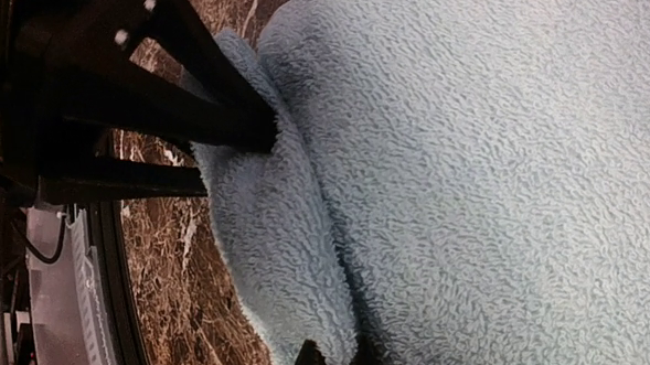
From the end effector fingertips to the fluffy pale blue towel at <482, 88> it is 3 in.
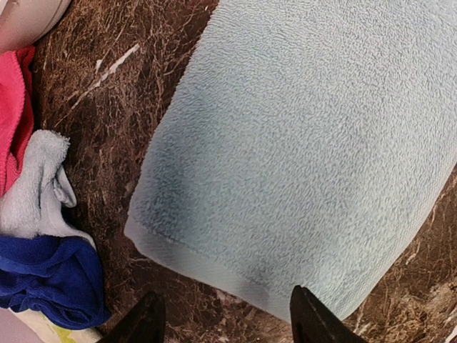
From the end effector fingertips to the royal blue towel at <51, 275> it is 7 in.
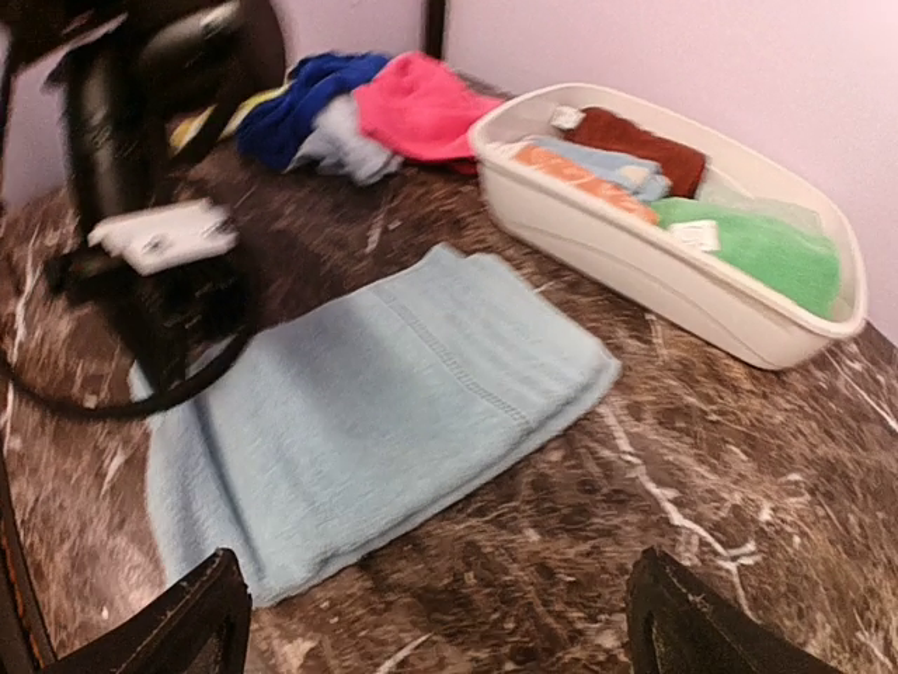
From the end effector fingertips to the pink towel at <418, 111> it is 17 in.
